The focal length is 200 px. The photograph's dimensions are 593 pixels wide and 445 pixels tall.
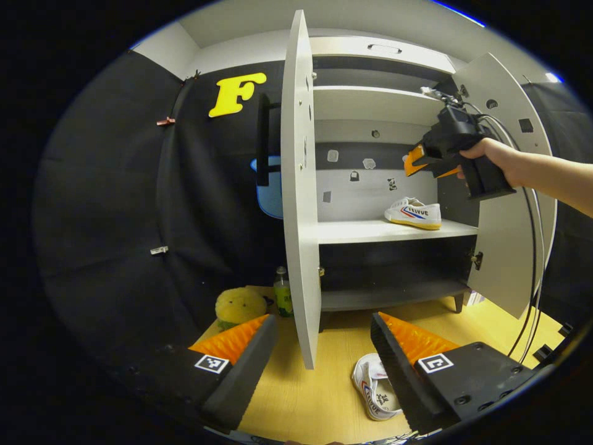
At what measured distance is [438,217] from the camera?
40.9 centimetres

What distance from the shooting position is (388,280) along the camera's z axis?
52.4 centimetres

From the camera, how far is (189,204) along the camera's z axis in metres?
0.832

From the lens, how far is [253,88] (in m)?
0.778

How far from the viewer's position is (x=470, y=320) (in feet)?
1.136

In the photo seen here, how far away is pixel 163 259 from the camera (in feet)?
2.546

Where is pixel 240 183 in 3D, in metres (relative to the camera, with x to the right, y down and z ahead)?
(-0.250, -0.191, 0.832)

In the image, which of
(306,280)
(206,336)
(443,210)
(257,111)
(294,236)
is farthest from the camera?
(257,111)

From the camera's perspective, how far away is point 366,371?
0.277 m

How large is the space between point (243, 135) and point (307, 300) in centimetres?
84.6

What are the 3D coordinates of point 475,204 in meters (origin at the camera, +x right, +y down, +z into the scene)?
(0.504, -0.062, 0.387)

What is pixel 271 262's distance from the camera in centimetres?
86.3

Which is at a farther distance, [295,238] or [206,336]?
[206,336]

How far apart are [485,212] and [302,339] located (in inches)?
21.22

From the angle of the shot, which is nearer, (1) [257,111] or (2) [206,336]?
(2) [206,336]

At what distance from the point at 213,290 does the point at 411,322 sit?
87.6 cm

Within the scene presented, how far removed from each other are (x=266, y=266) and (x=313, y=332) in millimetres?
611
